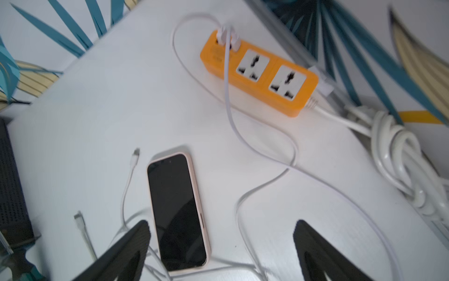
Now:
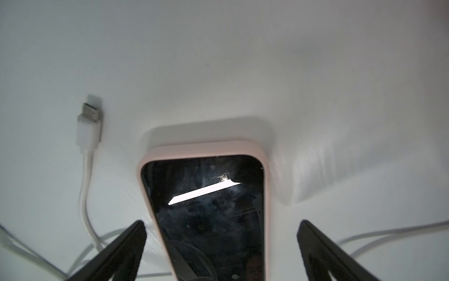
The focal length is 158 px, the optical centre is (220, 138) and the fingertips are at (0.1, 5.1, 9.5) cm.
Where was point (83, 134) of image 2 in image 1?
[132, 158]
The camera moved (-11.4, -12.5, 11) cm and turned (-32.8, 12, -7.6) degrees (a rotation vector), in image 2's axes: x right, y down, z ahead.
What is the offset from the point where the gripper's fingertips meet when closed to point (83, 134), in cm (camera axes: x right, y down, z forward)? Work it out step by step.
Match in image 1: (132, 158)
Lens distortion: small
Without the rotation = (132, 158) rotated by (32.8, -12, 7.6) degrees = (69, 38)
Disparity in y = 38 − 134 = -96 px
Pixels from centre = 38 − 138 = -100 px
Depth = (focal length × move down − pixels from centre × move ahead) ÷ disparity = (158 × (-12.5) − (-100) × 11) ÷ (-96) = (-1975 − (-1100)) ÷ (-96) = -875 ÷ (-96) = 9.1 cm
Right of the camera = (x − centre x) × depth ÷ focal length = (83 − 220) × 9.1 ÷ 158 = -7.9 cm
Down from the camera = (y − centre y) × depth ÷ focal length = (134 − 138) × 9.1 ÷ 158 = -0.2 cm
From the fingertips = (right, down, depth) − fingertips = (-7.9, -0.2, 9.1) − (0.1, 5.1, 9.5) = (-8.0, -5.3, -0.4) cm
If I closed now, would that point be between the fingertips? no
